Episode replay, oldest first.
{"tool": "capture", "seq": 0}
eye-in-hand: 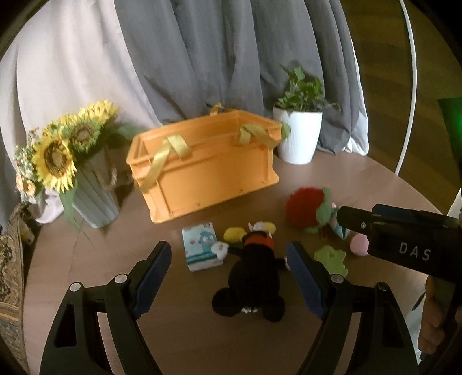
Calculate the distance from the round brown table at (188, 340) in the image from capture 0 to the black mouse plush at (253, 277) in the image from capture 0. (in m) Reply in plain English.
The real-world distance between the round brown table at (188, 340) in the image from capture 0 and the black mouse plush at (253, 277) in the image from capture 0 is approximately 0.118 m.
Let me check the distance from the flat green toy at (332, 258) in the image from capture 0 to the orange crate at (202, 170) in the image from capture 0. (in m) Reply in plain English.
In the real scene, the flat green toy at (332, 258) in the image from capture 0 and the orange crate at (202, 170) in the image from capture 0 are separated by 0.251 m, point to point.
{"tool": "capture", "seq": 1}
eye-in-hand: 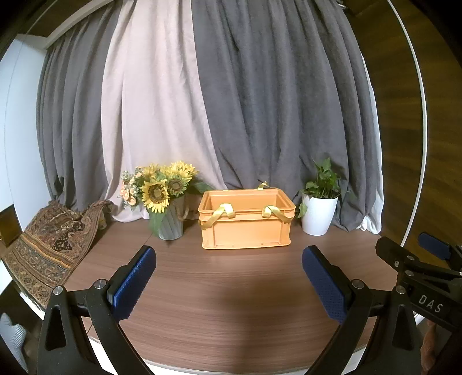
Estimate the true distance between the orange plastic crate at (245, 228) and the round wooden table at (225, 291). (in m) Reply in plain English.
Between the orange plastic crate at (245, 228) and the round wooden table at (225, 291), the distance is 0.203 m.
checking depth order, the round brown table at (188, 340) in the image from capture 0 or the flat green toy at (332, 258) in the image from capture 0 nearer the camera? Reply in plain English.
Of the two, the round brown table at (188, 340) in the image from capture 0 and the flat green toy at (332, 258) in the image from capture 0, the one nearest the camera is the round brown table.
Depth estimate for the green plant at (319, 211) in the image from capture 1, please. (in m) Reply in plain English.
The scene depth at the green plant at (319, 211) in the image from capture 1 is 0.549 m.
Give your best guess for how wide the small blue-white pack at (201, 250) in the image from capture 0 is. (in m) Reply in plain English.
The true width of the small blue-white pack at (201, 250) in the image from capture 0 is 0.047 m.
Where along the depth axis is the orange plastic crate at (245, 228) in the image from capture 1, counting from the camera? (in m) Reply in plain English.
Relative to the camera, the orange plastic crate at (245, 228) in the image from capture 1 sits at a depth of 0.528 m.
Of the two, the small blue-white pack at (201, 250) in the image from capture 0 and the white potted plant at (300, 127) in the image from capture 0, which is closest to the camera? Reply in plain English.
The small blue-white pack at (201, 250) in the image from capture 0 and the white potted plant at (300, 127) in the image from capture 0 differ in depth, and the closer of them is the small blue-white pack.
